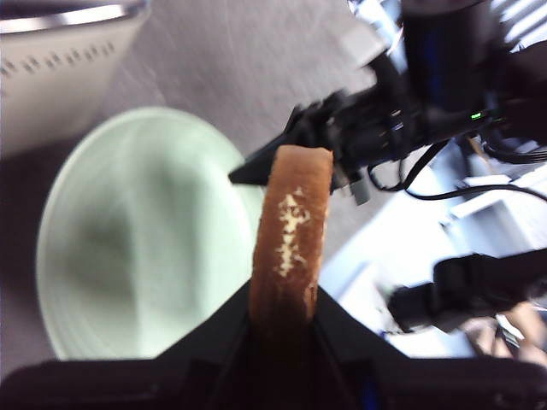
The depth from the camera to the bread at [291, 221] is 3.5 inches.
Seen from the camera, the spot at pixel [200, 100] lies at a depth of 20.0 inches.
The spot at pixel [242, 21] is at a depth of 25.1 inches.
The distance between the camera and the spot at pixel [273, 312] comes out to 3.5 inches.
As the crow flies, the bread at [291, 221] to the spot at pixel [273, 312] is 0.8 inches.
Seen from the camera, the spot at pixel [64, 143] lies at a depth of 14.5 inches.
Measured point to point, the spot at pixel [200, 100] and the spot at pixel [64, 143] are 7.5 inches apart.
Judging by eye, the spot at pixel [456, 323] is 20.0 inches from the camera.
